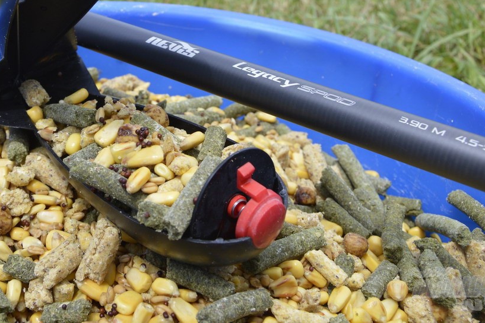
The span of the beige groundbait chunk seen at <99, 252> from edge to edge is 0.8 cm.
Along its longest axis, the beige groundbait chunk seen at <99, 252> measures 2.0 cm.
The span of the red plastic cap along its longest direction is 2.3 cm.
